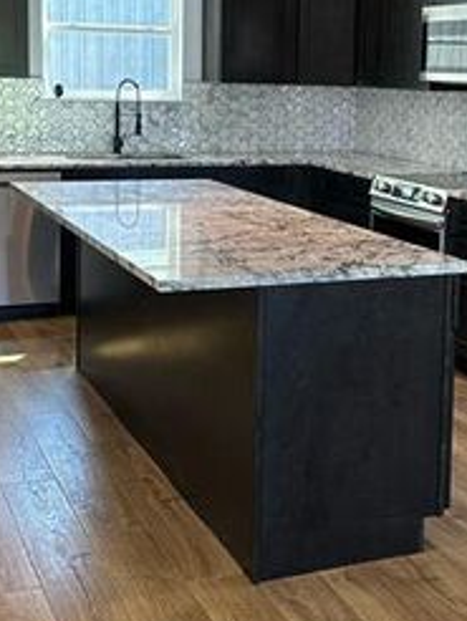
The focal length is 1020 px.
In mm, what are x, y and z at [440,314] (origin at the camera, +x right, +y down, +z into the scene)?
(626, 9, 3056)

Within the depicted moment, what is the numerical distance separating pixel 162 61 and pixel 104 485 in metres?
3.63

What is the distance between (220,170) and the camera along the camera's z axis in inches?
243

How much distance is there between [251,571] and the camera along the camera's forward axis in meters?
3.05

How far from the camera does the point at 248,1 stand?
246 inches

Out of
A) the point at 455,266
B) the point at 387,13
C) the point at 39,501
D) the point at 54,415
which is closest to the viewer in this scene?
the point at 455,266

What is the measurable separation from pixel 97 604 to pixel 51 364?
2315 mm

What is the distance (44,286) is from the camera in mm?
5958

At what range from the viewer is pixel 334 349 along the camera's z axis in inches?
116

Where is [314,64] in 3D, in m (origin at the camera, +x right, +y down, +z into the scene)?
(0.51, -1.57, 6.35)

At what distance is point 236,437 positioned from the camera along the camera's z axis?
3.07m

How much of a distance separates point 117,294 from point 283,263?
61.8 inches

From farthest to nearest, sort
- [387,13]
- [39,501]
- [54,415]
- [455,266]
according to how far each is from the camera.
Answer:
1. [387,13]
2. [54,415]
3. [39,501]
4. [455,266]

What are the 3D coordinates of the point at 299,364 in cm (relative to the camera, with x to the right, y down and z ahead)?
(19, 15, 292)

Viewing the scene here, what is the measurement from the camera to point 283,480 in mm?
2985

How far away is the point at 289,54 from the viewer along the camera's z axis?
20.8 feet

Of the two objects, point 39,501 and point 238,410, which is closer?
point 238,410

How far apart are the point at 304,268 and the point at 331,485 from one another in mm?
687

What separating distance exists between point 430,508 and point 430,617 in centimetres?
39

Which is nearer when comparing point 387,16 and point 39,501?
point 39,501

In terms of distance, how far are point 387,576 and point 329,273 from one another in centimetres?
96

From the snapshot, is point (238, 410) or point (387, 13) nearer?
point (238, 410)

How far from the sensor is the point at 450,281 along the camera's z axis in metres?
3.04
